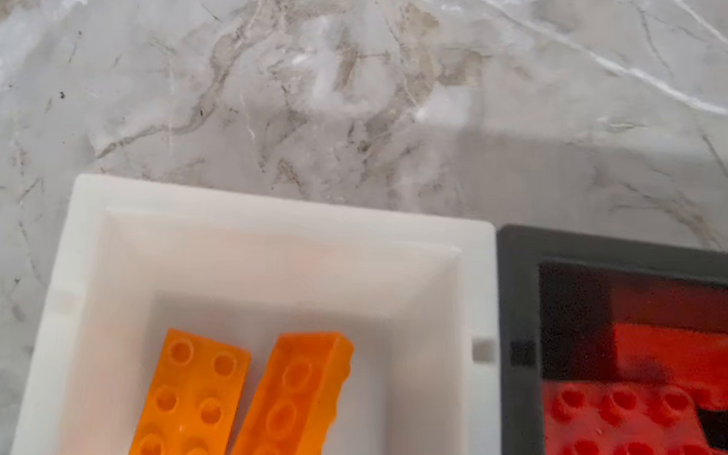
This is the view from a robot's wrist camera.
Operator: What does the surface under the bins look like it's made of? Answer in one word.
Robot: Marble
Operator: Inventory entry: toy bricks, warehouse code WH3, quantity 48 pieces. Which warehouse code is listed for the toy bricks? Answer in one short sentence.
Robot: The warehouse code is WH3.
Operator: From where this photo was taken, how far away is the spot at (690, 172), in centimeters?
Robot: roughly 28.2cm
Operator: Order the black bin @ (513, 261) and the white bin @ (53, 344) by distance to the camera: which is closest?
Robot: the white bin
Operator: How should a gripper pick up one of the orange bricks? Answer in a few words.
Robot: Grip it by its long sides
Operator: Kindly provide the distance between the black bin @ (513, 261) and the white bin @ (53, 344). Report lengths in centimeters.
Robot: roughly 12.5cm
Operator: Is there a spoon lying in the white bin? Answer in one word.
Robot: No
